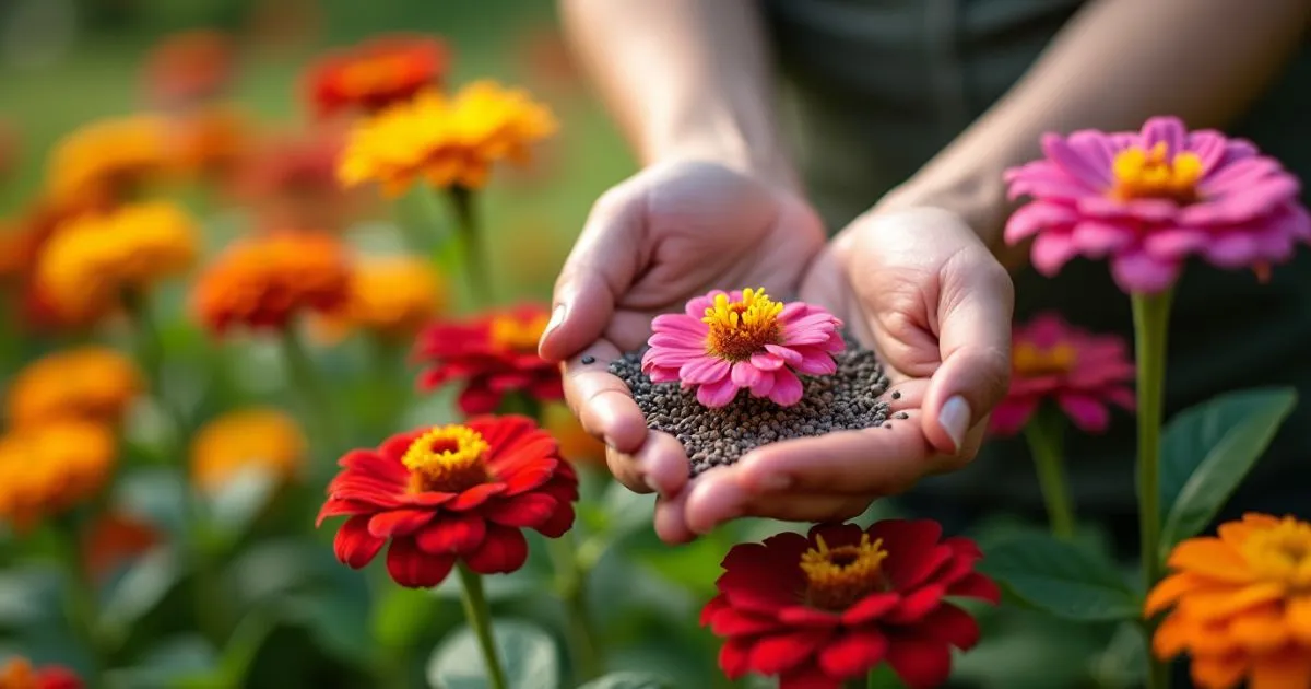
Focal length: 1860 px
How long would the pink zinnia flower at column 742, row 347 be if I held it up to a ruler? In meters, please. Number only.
0.06
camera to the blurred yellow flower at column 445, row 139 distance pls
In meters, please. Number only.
0.72
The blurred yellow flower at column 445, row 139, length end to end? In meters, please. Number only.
0.08
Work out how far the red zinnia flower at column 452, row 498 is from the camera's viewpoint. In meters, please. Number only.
0.55
